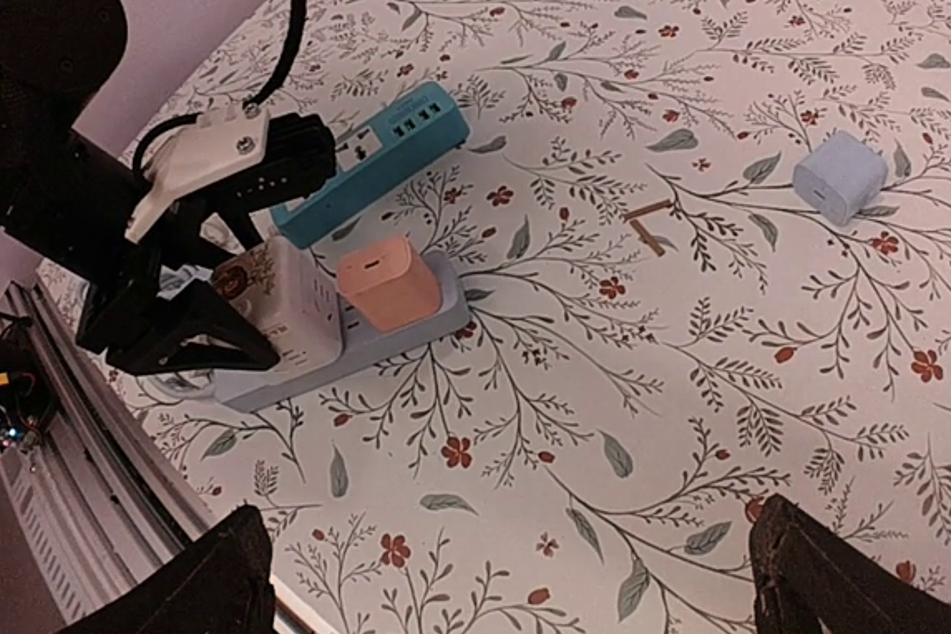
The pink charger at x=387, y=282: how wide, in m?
roughly 0.044 m
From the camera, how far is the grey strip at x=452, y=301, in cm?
It's roughly 30.4 cm from the lens.
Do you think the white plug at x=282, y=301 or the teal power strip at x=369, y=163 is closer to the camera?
It's the white plug.
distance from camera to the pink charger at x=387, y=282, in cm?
Close to 27.3 cm.
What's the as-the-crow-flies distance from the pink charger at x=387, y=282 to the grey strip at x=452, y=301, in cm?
They're about 4.4 cm apart.
